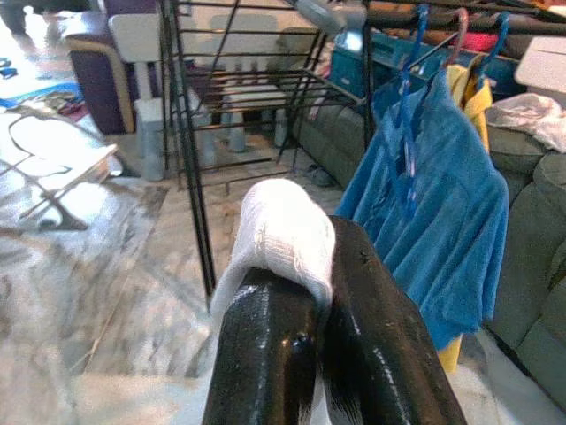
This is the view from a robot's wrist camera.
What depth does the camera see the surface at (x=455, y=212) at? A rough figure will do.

17 inches.

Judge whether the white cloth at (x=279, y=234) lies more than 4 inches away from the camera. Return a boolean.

False

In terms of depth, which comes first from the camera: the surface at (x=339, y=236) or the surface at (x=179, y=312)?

The surface at (x=339, y=236).

